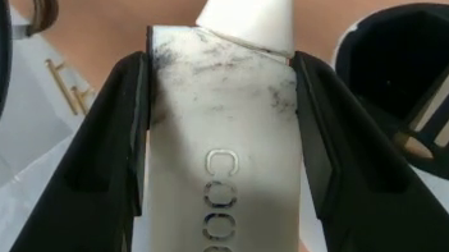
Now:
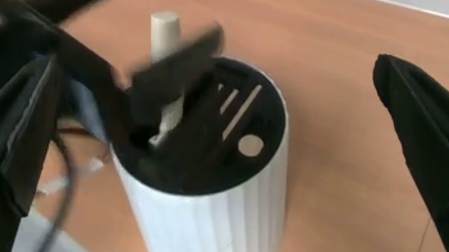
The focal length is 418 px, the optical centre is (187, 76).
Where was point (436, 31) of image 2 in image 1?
out of view
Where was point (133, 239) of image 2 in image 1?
hidden
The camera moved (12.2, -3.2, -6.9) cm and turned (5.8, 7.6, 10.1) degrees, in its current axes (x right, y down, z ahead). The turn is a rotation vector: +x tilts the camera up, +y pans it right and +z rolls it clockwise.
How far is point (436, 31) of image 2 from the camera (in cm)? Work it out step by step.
Same point in image 1: out of view, so can't triangulate
Estimated depth ≈ 64.1 cm
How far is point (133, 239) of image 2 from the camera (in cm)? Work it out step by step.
Same point in image 1: hidden, so can't triangulate
Estimated depth ≈ 47.3 cm
